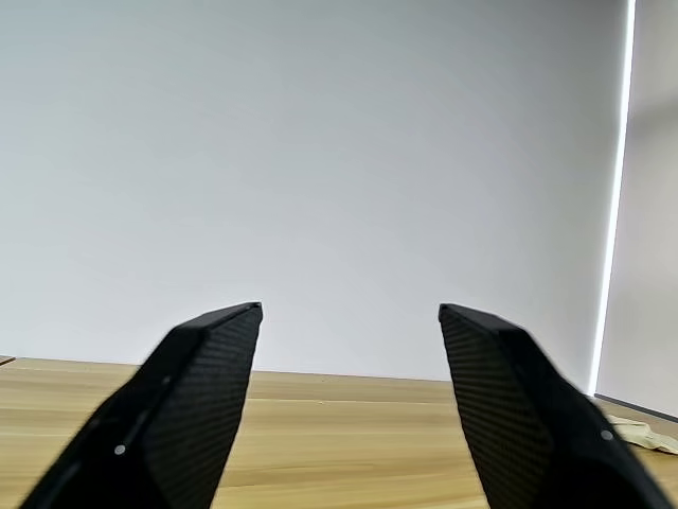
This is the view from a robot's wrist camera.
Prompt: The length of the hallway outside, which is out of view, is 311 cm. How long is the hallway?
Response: 311 cm

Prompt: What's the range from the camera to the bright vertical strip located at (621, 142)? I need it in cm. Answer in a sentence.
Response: I'd say 97.8 centimetres.

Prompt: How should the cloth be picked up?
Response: Pinch a raised fold gently.

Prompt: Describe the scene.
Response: Two black, ridged gripper fingers reach over a light wood-grain surface. Behind it is a plain pale grey-white backdrop, with a bright vertical strip on the right. A bit of crumpled cream material lies at the right edge.

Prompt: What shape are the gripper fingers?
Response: They are wedge-shaped, tapering toward blunt tips.

